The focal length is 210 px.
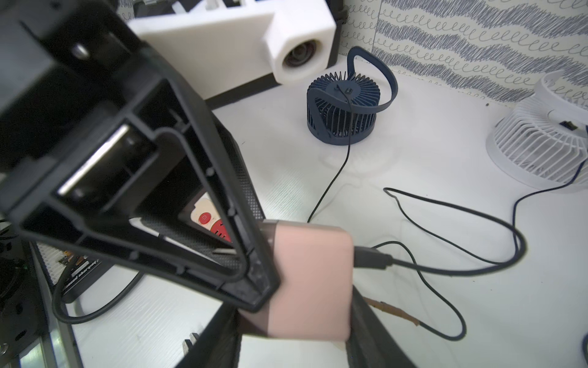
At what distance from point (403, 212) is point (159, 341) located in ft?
1.122

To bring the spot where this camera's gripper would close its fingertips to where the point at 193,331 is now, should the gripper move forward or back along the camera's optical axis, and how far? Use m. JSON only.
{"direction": "forward", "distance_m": 0.139}

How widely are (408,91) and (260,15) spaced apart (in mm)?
498

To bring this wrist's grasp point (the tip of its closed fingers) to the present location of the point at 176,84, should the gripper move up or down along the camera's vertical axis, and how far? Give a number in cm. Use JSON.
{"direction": "up", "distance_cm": 7.6}

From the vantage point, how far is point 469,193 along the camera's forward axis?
0.311 metres

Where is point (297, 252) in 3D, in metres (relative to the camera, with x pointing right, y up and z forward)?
(0.002, -0.024, 0.075)

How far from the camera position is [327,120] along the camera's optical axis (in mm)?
342

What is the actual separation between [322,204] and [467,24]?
0.437 meters

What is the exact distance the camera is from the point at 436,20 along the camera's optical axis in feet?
1.380

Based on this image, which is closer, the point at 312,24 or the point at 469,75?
the point at 312,24

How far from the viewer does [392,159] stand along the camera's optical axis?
1.175ft

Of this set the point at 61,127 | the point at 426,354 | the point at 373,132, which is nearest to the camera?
the point at 61,127

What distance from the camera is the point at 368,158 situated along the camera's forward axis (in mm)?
363

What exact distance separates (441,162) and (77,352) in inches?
21.65

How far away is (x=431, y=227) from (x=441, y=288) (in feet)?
0.243

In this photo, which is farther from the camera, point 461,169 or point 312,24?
point 461,169

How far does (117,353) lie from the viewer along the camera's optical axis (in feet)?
0.745

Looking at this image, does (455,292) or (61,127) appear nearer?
(61,127)

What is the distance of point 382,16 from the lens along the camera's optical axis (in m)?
0.472

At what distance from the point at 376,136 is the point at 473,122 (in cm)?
18.9

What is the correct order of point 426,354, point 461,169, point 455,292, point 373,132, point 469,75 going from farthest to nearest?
point 469,75 → point 373,132 → point 461,169 → point 455,292 → point 426,354

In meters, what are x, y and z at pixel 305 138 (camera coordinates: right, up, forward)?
(0.028, 0.076, 0.403)

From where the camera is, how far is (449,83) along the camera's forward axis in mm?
466

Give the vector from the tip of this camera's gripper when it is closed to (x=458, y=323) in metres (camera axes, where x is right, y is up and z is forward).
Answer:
(0.180, -0.093, 0.126)

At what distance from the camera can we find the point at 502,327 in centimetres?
21.8

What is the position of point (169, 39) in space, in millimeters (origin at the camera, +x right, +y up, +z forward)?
(-43, 46, 72)

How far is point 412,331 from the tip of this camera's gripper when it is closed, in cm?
20.5
